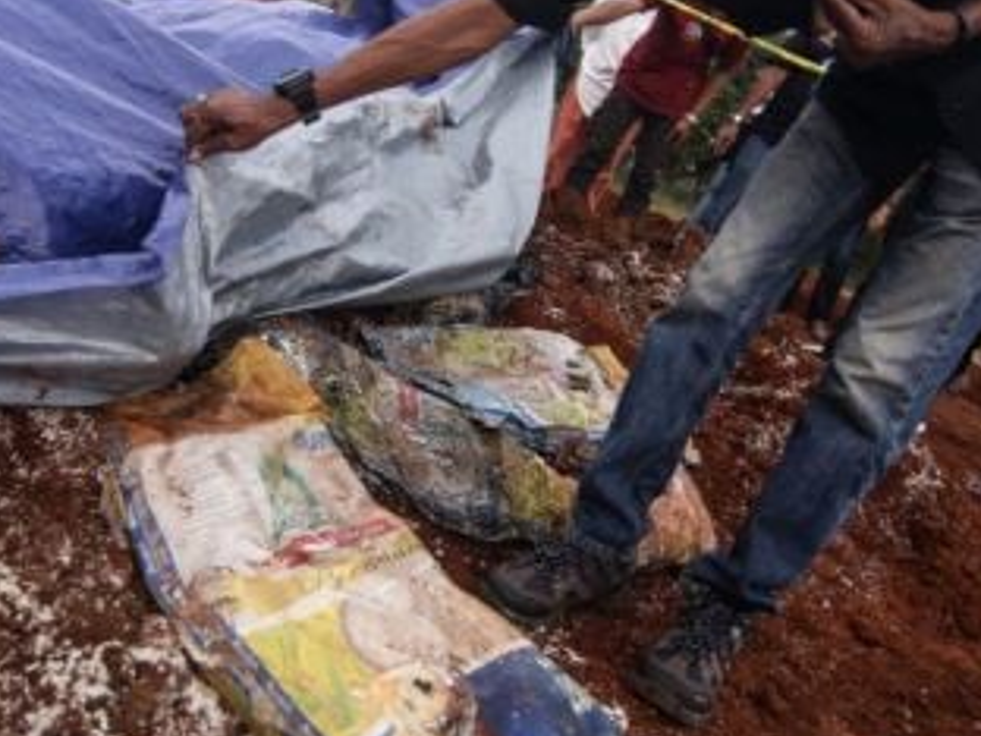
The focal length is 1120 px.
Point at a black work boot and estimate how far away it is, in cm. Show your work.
Position in the image: (554, 580)
Opposite edges: (488, 592), (630, 567)
Apparent span = √((630 - 488)² + (592 - 567)²) = 144 px
True span ≈ 21.8 cm
Distance = focal length × true span / apparent span = 1120 × 21.8 / 144 = 169.6 cm
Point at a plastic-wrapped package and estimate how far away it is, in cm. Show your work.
Position in the image: (488, 432)
Opposite edges: (268, 341), (715, 529)
Apparent span = √((715 - 268)² + (529 - 341)²) = 485 px
True span ≈ 80.0 cm
Distance = focal length × true span / apparent span = 1120 × 80.0 / 485 = 184.7 cm
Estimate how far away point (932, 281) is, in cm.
164.2
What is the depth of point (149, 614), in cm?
140.1
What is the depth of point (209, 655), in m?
1.328
